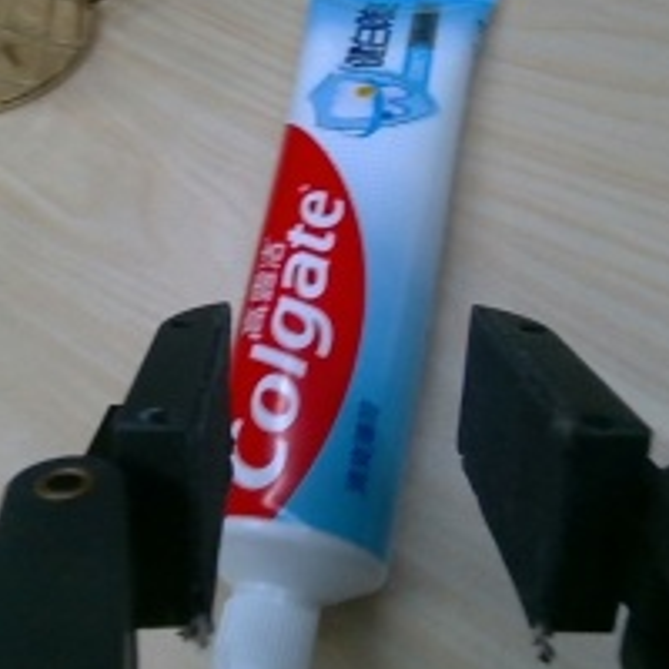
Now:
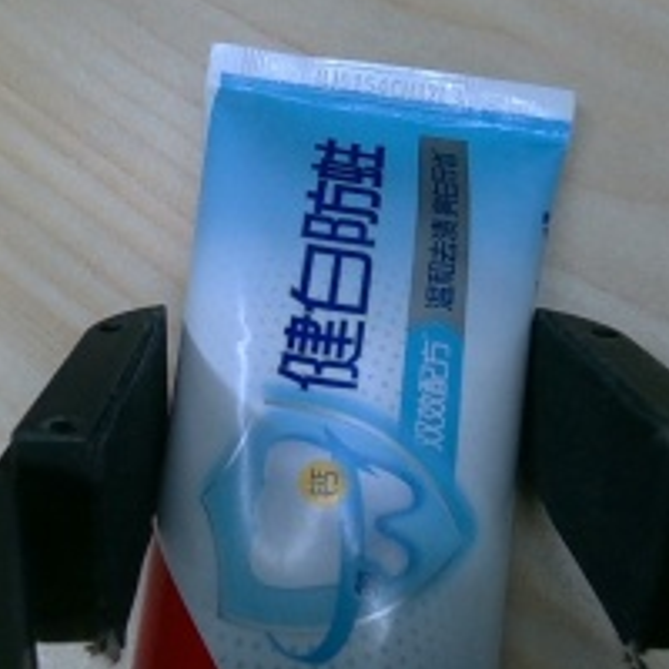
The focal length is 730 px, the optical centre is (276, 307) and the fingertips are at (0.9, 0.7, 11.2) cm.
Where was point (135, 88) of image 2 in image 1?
[270, 7]
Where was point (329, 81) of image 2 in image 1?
out of view
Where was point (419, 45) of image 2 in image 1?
out of view
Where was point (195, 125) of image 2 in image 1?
[301, 17]
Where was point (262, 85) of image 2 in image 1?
out of view
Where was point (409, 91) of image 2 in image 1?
out of view
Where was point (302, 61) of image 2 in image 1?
out of view
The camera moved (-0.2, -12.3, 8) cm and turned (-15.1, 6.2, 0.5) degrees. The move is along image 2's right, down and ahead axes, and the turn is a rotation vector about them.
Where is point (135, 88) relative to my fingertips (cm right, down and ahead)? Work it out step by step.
In image 1: (270, 7)
Lens distortion: small
Corrected for the turn = (270, 7) rotated by (15.1, -6.2, -0.5) degrees = (178, -255)
Disparity in y = -255 - 88 = -343 px
Pixels from centre = -255 - 307 = -562 px
Depth = (focal length * move down - pixels from centre * move ahead) / disparity = (730 * (-12.3) - (-562) * 8) / (-343) = (-8979 - (-4496)) / (-343) = -4483 / (-343) = 13.1 cm
Right of the camera = (x - centre x) * depth / focal length = (135 - 276) * 13.1 / 730 = -2.5 cm
Down from the camera = (y - centre y) * depth / focal length = (88 - 307) * 13.1 / 730 = -3.9 cm
Offset = (right, down, depth) - fingertips = (-2.5, -3.9, 13.1) - (0.9, 0.7, 11.2) = (-3.4, -4.6, 1.9) cm
Is that point where the fingertips would close? no
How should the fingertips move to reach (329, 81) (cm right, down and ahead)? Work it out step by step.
In image 1: out of view, so can't triangulate
Depth ~ 11.8 cm
Right of the camera = (x - centre x) * depth / focal length = (329 - 276) * 11.8 / 730 = 0.9 cm
Down from the camera = (y - centre y) * depth / focal length = (81 - 307) * 11.8 / 730 = -3.7 cm
Offset = (right, down, depth) - fingertips = (0.9, -3.7, 11.8) - (0.9, 0.7, 11.2) = (0.0, -4.4, 0.6) cm
Is that point where the fingertips would close? no
